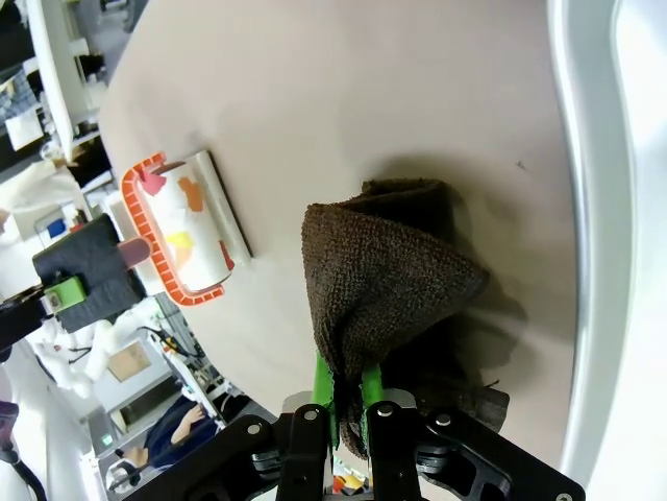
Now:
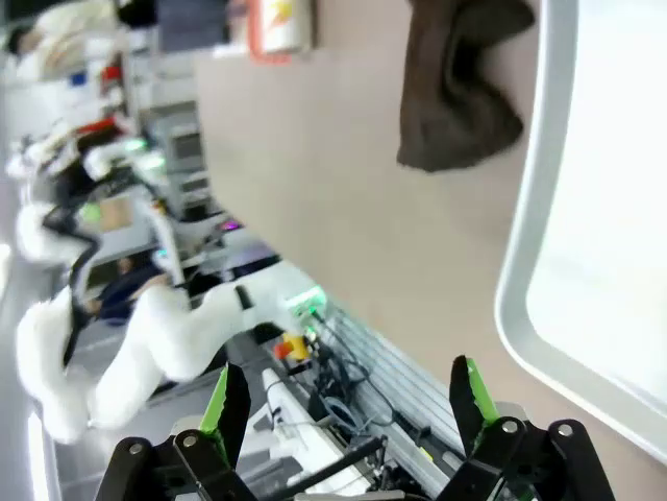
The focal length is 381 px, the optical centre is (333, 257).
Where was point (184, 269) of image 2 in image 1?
[213, 401]
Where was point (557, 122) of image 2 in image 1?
[601, 405]
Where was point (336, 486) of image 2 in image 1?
out of view
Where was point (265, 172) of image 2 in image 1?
[254, 365]
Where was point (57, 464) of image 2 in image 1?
out of view
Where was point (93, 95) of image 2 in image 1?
hidden
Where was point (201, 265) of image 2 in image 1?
[228, 391]
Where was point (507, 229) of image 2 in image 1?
hidden
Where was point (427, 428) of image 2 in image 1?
out of view
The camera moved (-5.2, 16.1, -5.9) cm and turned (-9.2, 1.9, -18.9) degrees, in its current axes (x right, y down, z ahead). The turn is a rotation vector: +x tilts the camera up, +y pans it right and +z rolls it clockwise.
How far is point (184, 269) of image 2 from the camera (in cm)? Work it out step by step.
Match in image 1: (213, 401)
Lens distortion: too large to triangulate
Estimated depth ≈ 232.5 cm
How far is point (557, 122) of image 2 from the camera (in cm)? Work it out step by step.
Match in image 1: (601, 405)
Lens distortion: too large to triangulate
Estimated depth ≈ 20.1 cm
